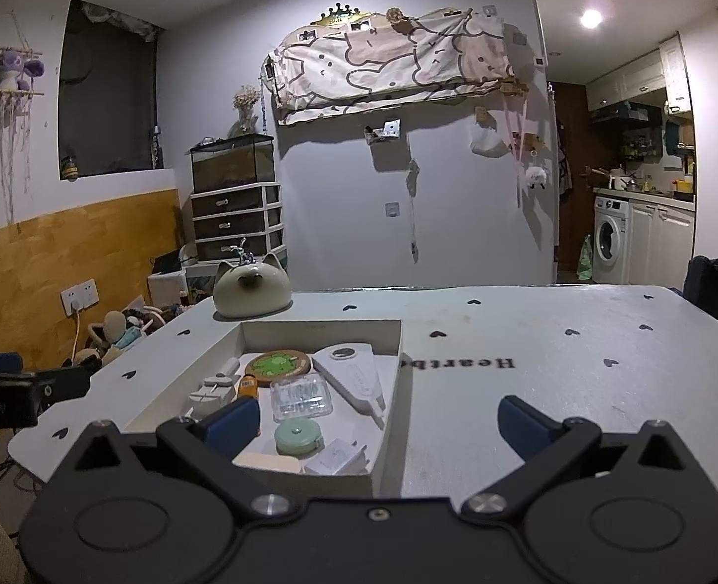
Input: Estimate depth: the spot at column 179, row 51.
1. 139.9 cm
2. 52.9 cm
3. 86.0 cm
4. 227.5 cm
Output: 1.
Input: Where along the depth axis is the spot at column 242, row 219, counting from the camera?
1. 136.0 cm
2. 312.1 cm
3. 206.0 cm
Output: 1.
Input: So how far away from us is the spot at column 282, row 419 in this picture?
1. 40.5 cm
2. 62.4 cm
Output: 1.
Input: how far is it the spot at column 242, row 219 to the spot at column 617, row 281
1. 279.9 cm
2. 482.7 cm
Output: 1.
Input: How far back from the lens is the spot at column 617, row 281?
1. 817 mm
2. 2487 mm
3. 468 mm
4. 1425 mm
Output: 2.
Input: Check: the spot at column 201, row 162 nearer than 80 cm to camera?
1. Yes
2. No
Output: 2.
